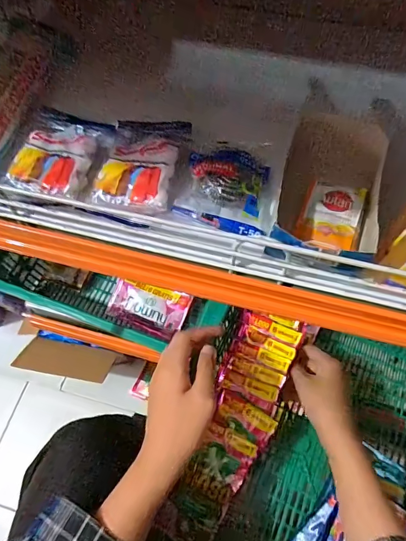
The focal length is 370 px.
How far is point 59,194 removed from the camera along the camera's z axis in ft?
1.020

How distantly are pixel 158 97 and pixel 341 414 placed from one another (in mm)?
407

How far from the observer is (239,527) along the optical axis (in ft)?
1.303

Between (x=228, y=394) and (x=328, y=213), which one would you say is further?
(x=228, y=394)

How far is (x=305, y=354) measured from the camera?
0.452m

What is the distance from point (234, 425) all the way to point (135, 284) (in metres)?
0.239

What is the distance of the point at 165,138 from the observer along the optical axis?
0.328m

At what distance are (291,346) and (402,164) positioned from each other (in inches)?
9.17

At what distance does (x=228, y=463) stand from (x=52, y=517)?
0.611 feet

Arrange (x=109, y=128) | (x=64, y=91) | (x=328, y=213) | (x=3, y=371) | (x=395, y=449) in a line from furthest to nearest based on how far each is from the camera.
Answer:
1. (x=3, y=371)
2. (x=395, y=449)
3. (x=64, y=91)
4. (x=109, y=128)
5. (x=328, y=213)

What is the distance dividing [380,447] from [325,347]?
134 millimetres

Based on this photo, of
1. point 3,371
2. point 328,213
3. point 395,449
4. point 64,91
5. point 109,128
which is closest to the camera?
point 328,213

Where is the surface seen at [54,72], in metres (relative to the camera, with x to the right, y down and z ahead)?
(-0.153, -0.204, 0.377)

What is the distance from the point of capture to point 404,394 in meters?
0.482

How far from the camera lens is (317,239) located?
29.1cm

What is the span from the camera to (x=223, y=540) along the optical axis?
39.2cm

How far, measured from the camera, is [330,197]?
0.310 meters

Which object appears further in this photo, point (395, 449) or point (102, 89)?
point (395, 449)

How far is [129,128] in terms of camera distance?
1.142 feet

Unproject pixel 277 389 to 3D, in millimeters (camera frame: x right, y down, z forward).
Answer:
(85, 136, 419)

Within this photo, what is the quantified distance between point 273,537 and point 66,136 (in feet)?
1.516

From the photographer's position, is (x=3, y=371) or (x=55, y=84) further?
(x=3, y=371)

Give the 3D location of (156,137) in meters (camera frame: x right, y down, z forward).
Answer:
(-0.042, -0.121, 0.332)
